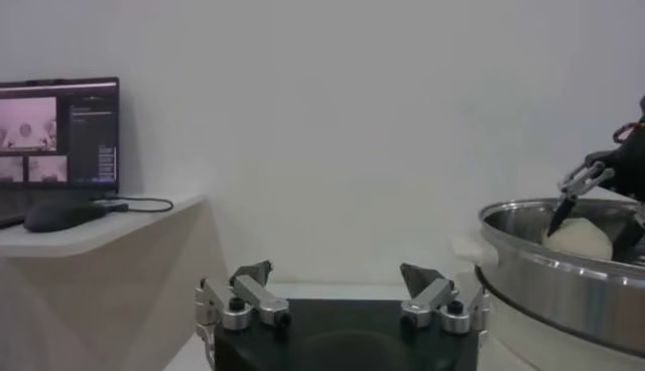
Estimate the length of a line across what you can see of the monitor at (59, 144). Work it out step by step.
Actual span ~ 24.0 cm
Opposite edges: (59, 80), (59, 189)
Span in pixels = 189 - 80 = 109 px
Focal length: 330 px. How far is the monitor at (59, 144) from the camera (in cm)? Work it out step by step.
Distance from the camera = focal length * actual span / span in pixels = 330 * 24.0 / 109 = 72.7 cm
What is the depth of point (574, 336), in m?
0.289
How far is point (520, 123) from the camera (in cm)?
64.6
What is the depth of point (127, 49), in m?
0.736
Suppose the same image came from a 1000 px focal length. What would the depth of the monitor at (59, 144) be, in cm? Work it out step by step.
Distance from the camera = focal length * actual span / span in pixels = 1000 * 24.0 / 109 = 220.2 cm
